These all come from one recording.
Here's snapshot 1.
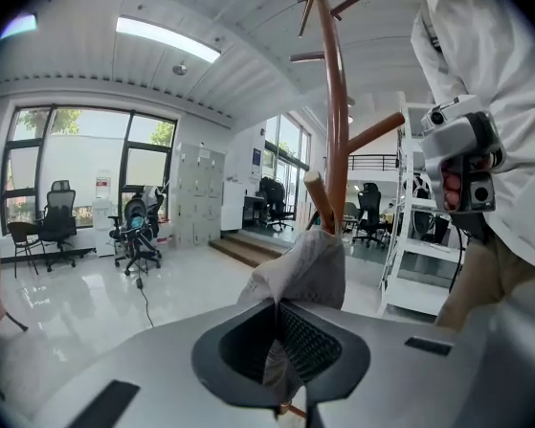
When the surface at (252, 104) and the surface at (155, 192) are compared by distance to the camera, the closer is the surface at (155, 192).
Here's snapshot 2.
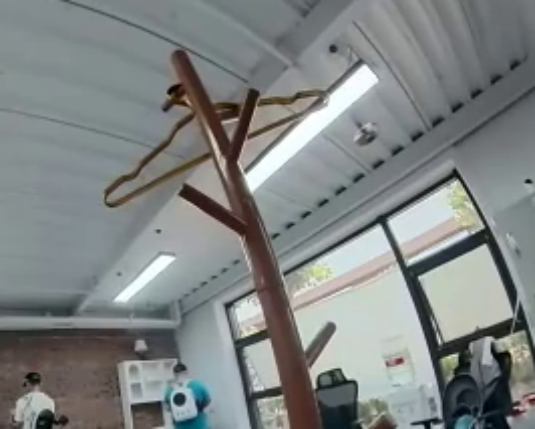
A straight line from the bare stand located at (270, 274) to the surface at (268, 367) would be 4.41 meters long.
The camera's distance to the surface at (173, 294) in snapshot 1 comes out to 1.15 meters.
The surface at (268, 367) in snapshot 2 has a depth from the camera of 4.23 meters.
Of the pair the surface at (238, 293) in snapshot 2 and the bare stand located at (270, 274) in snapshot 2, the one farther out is the surface at (238, 293) in snapshot 2.
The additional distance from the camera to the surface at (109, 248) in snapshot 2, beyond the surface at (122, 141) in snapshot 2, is 0.98 meters.
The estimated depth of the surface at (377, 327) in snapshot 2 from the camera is 3.52 meters.
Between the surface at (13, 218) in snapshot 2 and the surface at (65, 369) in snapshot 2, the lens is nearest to the surface at (13, 218) in snapshot 2.
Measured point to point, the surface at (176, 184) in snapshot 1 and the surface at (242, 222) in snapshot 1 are 1.61 meters apart.
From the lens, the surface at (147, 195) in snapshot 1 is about 1.88 meters away.
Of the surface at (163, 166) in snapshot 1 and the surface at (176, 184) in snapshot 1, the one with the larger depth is the surface at (163, 166) in snapshot 1.
